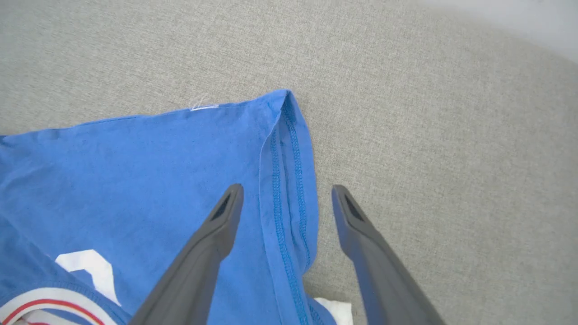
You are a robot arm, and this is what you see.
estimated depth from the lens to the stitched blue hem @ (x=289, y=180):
0.199 meters
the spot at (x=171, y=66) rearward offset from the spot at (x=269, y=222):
0.033 meters
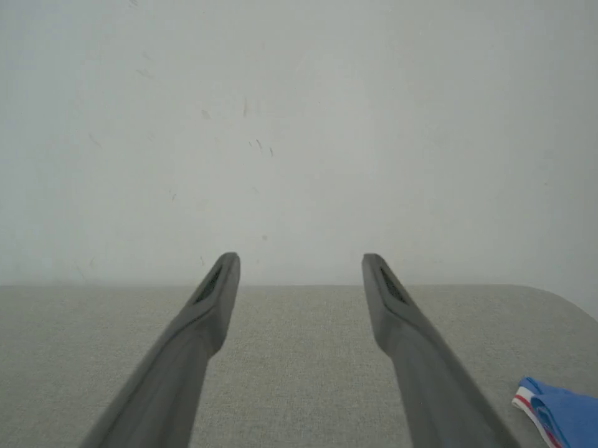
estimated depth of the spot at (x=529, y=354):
0.295 meters
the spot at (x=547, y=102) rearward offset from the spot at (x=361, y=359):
0.134 meters
